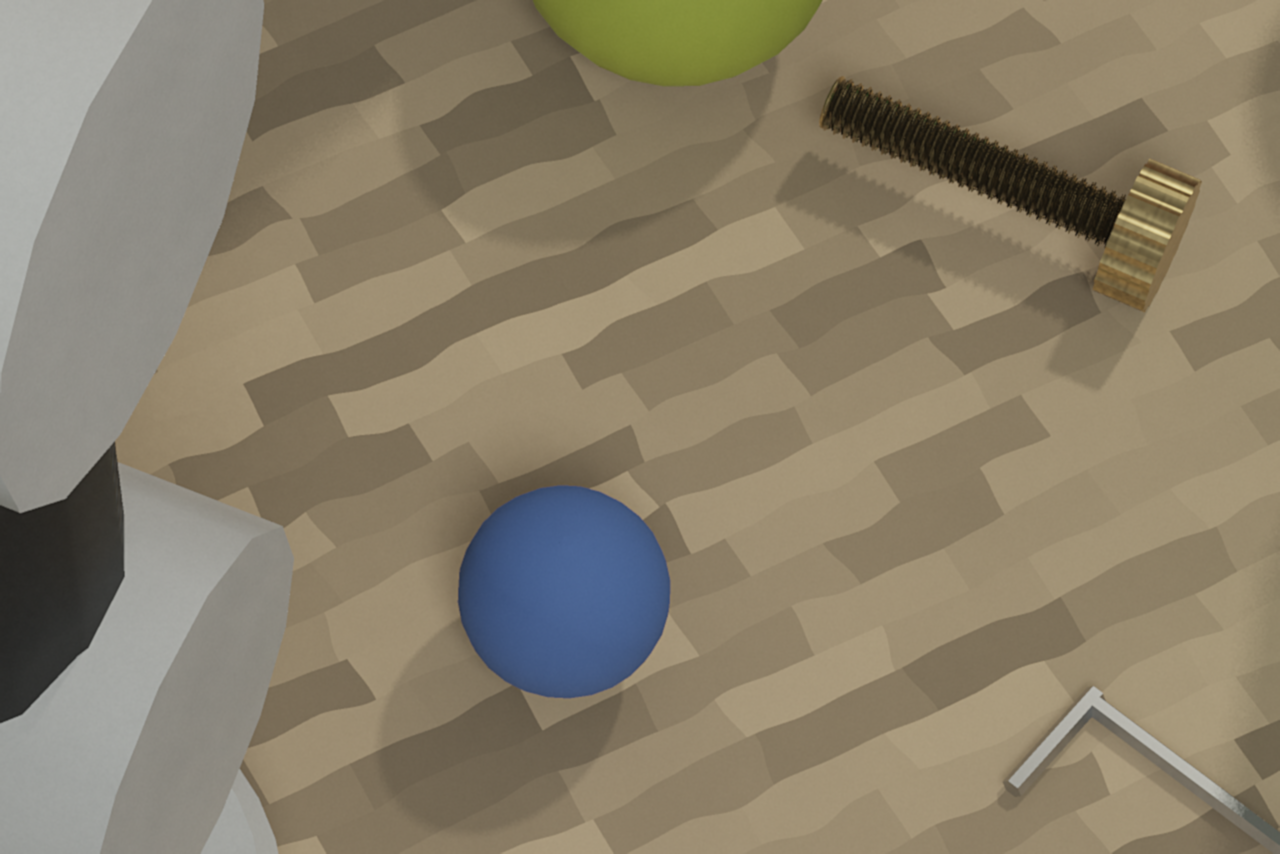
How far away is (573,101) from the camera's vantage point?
2.866 feet

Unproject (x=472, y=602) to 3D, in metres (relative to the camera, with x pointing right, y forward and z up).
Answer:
(-0.031, 0.782, -0.032)

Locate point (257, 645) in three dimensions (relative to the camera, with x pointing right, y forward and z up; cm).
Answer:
(-6.0, 67.0, -3.4)

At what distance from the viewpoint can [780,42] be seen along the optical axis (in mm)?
852

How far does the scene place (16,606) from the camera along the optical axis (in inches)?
23.35

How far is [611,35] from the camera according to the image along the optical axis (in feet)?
2.762

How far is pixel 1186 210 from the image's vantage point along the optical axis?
33.14 inches

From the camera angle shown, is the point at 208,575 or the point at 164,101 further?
the point at 208,575

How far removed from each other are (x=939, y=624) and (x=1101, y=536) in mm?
38

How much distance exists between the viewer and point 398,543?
2.688ft

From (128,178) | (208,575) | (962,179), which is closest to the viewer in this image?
(128,178)

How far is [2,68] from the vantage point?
1.603 ft

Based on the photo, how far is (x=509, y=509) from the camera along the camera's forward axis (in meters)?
0.786

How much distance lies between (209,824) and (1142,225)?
9.75 inches

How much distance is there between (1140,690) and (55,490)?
331 millimetres

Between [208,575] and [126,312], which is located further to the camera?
[208,575]

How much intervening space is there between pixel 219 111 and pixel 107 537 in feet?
0.306

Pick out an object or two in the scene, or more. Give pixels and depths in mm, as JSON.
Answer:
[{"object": "ball", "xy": [564, 592], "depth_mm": 773}]
